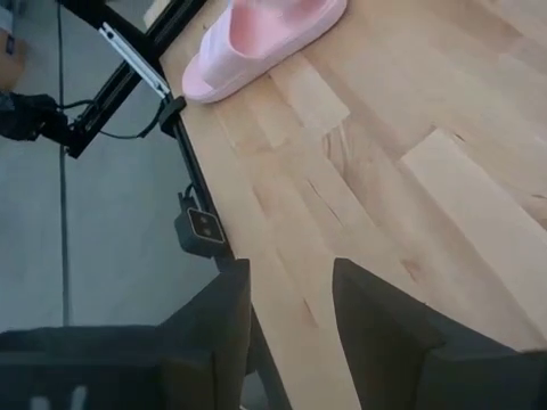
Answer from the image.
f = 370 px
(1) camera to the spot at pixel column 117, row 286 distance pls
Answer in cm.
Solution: 201.7 cm.
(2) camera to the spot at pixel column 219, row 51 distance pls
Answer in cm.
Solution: 45.9 cm.
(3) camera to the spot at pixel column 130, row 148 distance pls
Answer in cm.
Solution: 242.2 cm.
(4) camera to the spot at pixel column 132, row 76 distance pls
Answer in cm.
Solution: 68.3 cm.
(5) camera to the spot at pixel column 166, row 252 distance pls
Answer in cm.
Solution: 185.6 cm.
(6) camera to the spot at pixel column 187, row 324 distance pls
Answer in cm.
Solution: 6.6 cm.
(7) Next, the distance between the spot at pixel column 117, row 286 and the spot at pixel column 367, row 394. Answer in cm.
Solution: 216.9 cm.
